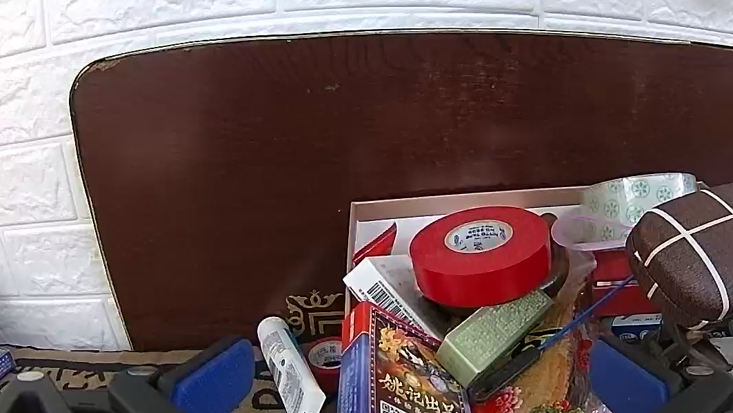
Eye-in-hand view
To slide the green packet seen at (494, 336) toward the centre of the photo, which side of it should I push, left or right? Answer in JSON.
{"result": "right"}
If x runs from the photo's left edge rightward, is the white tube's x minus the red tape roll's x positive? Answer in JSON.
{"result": "no"}
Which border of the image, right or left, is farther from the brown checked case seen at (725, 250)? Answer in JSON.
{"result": "left"}
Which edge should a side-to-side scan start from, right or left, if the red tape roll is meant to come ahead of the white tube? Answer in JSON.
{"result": "right"}
